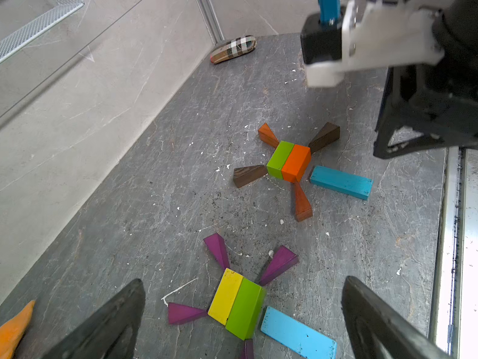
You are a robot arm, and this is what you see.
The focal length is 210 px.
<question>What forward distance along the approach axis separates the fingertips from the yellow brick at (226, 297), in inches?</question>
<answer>~5 in</answer>
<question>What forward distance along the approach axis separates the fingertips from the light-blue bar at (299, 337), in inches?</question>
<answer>~3 in</answer>
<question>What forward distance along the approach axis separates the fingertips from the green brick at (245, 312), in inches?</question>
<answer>~4 in</answer>
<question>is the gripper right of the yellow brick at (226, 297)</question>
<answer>Yep</answer>
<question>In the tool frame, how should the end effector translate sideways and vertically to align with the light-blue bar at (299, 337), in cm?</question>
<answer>7 cm to the right / 18 cm down</answer>
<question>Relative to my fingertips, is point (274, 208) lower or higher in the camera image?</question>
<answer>Higher</answer>
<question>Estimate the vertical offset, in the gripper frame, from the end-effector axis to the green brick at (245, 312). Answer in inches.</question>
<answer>7 in down</answer>
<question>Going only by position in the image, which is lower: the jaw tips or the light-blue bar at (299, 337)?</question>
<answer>The light-blue bar at (299, 337)</answer>
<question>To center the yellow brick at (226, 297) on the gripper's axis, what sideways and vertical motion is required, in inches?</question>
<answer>1 in to the left / 7 in down</answer>
